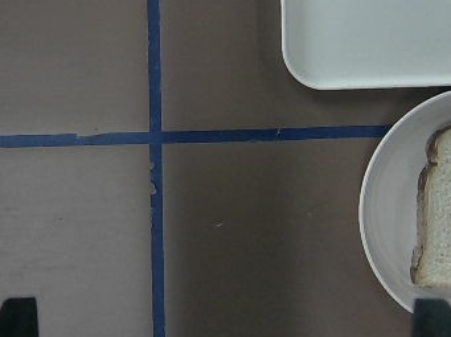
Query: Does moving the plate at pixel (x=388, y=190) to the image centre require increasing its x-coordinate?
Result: no
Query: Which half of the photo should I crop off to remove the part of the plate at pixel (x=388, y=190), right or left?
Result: right
